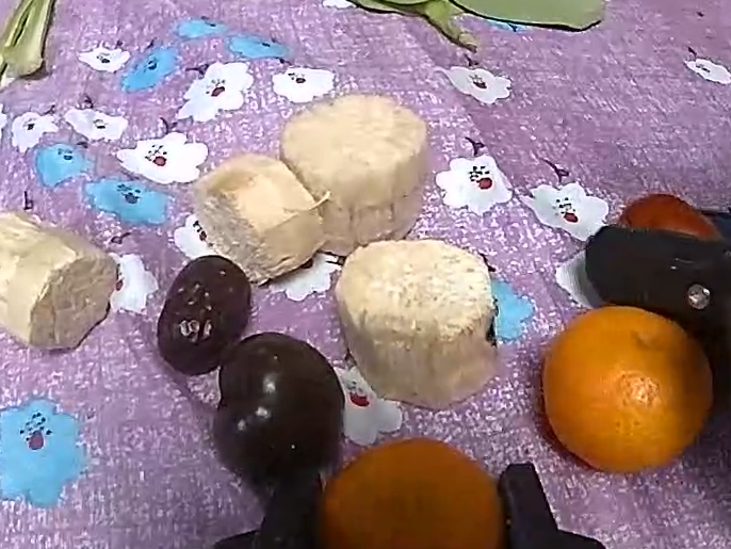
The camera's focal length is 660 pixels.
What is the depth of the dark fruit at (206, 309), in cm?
14.6
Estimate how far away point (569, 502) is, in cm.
13.1
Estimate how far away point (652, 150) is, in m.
0.207
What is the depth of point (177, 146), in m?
0.184
